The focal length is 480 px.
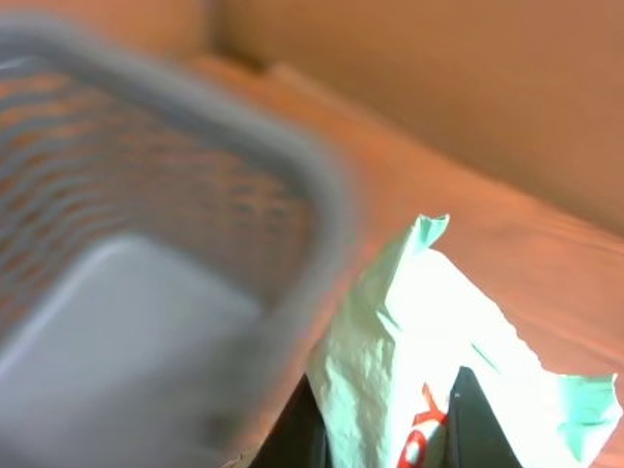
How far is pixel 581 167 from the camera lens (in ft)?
1.797

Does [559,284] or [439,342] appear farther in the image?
[559,284]

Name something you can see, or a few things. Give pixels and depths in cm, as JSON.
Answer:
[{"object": "grey basket", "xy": [57, 213], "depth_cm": 45.7}]

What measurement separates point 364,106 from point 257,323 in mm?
351

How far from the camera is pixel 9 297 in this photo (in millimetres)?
454

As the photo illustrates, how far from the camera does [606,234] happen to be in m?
0.586

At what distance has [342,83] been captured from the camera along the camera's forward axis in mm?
676

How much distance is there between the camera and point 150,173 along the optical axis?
0.397m

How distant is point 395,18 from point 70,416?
1.716 ft

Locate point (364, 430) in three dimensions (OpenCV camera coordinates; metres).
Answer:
(0.008, 0.028, 0.070)

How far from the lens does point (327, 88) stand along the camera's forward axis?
692mm

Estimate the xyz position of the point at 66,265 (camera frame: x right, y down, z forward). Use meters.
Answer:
(-0.241, 0.031, 0.500)

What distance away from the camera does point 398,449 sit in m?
0.068

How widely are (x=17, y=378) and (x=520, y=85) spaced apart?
0.582 m

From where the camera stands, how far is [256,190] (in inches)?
13.01

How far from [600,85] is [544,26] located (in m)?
0.085

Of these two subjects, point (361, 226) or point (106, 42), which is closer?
point (106, 42)

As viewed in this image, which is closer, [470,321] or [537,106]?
[470,321]
